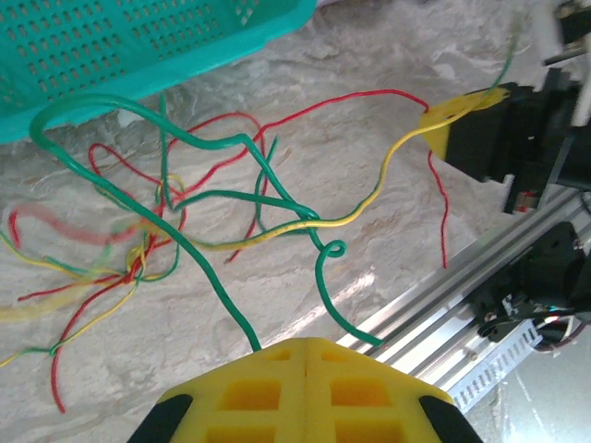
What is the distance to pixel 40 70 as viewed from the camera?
0.978 feet

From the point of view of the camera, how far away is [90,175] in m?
0.31

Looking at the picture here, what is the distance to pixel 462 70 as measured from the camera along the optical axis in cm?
45.0

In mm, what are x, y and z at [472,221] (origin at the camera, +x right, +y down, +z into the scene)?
(213, -1, 446)

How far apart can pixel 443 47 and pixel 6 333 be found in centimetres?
53.5

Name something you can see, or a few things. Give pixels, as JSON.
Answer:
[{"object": "green cable", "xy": [195, 138]}, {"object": "yellow cable", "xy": [369, 197]}]

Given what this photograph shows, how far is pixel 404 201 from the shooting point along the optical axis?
0.41m

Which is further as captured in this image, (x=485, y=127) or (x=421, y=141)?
(x=421, y=141)

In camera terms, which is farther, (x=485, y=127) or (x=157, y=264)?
(x=157, y=264)

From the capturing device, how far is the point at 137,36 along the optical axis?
326 millimetres

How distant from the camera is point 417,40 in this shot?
429 millimetres

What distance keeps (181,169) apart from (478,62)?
0.39 meters

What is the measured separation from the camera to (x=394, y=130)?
0.41 meters

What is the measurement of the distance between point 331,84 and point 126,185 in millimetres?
232

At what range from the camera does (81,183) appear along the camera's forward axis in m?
0.31

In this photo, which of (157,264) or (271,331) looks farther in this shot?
(271,331)

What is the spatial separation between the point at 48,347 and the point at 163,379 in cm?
9.8

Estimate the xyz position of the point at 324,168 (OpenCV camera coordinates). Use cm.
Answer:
(2.6, -5.7, 38.3)
